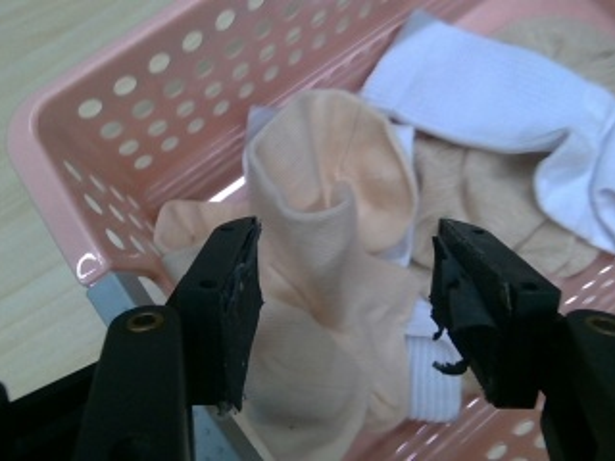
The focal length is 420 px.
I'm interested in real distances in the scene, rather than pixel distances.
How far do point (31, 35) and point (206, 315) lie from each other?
253mm

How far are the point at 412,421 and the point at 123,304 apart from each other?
0.138 meters

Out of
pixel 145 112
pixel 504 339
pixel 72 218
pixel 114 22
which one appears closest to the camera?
pixel 504 339

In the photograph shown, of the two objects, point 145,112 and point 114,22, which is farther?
point 114,22

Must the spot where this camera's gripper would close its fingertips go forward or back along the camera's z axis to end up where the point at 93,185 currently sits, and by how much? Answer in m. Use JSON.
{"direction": "forward", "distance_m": 0.043}

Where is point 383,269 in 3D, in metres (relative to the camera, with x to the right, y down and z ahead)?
(0.031, 0.016, 0.173)

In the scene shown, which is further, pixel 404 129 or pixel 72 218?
pixel 404 129

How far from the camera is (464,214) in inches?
7.55

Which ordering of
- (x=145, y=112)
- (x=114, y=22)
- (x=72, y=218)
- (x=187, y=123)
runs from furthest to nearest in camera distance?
1. (x=114, y=22)
2. (x=187, y=123)
3. (x=145, y=112)
4. (x=72, y=218)

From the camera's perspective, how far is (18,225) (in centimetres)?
21.5

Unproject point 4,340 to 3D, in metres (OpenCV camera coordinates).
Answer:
(-0.148, 0.054, 0.203)

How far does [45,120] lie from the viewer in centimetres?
14.0

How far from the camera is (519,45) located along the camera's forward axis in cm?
22.3

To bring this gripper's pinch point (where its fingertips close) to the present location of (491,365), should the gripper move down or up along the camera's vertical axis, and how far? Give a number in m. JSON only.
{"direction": "down", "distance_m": 0.017}

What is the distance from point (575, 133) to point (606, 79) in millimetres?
81

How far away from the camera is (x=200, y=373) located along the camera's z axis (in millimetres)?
75

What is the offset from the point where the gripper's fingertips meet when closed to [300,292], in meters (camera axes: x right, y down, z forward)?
(-0.013, 0.017, 0.051)

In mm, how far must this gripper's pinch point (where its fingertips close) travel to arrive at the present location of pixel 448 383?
96

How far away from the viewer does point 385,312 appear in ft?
0.556

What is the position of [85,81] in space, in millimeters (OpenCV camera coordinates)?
(-76, -51, 142)

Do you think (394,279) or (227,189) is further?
(227,189)

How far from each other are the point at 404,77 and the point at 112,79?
0.450 ft

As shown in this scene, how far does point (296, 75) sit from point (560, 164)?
132 mm

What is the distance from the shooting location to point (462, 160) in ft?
0.658

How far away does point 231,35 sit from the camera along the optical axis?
0.168 metres

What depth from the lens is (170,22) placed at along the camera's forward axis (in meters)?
0.145

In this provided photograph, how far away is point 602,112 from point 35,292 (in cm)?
29.8
